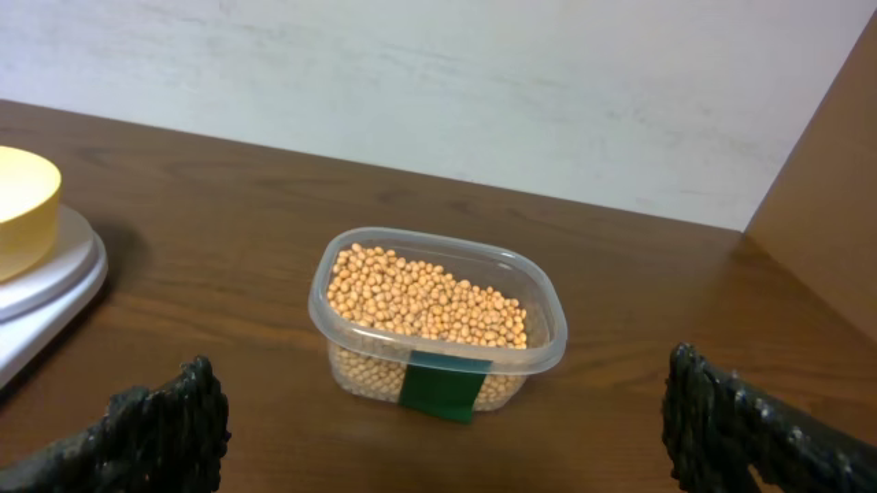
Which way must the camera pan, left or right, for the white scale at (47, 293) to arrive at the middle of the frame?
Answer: Left
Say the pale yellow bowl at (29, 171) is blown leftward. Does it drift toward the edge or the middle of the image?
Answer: The edge
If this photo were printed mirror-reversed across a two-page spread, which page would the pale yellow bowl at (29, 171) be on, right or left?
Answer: Right
